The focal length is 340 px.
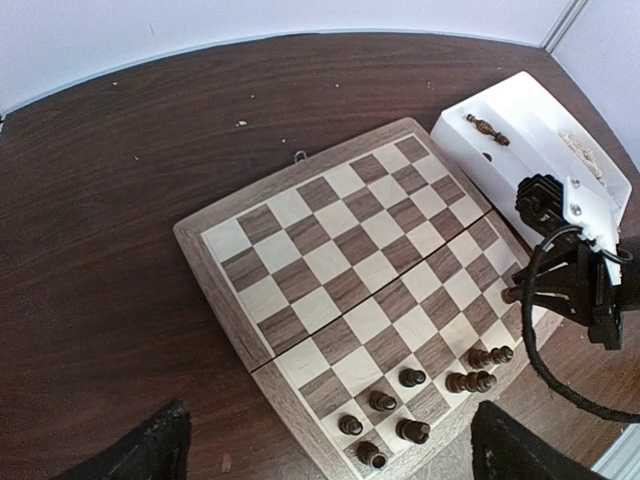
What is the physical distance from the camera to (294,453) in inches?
9.43

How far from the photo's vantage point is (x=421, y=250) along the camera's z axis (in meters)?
0.299

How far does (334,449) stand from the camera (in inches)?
8.80

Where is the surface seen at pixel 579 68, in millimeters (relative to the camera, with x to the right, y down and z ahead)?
(621, -450, 591)

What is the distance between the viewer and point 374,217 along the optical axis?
0.306 m

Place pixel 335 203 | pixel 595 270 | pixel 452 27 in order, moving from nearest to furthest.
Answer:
pixel 595 270
pixel 335 203
pixel 452 27

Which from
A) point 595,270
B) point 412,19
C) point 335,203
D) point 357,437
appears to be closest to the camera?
point 595,270

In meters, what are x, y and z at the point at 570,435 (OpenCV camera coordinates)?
(0.269, 0.206, 0.269)

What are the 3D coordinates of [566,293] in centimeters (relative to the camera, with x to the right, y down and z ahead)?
(17.7, 3.2, 20.7)

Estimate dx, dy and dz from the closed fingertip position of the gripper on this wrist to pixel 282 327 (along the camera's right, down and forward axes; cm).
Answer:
(-3.7, 0.7, 16.2)

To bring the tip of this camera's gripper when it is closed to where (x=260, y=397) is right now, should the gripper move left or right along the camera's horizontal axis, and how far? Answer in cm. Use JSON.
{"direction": "left", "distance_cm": 5.7}

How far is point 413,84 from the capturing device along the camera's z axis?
0.434 m

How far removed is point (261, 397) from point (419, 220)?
213mm

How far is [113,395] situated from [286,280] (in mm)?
186

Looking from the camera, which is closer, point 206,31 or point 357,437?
point 357,437

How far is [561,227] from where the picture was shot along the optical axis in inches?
6.80

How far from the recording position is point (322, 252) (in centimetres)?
28.5

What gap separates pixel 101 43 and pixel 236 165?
0.317 m

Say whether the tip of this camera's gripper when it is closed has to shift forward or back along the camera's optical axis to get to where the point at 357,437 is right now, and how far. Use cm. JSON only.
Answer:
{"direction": "forward", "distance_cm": 13.6}

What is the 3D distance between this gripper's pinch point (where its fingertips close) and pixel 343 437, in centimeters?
16.2

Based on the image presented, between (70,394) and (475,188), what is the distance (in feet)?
1.495

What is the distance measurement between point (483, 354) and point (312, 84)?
36.9 centimetres

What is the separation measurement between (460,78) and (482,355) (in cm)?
42.7

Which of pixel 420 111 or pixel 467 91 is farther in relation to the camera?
pixel 467 91

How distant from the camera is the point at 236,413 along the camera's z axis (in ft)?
0.806

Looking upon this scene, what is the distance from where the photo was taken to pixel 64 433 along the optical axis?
0.678ft

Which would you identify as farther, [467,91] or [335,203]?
[467,91]
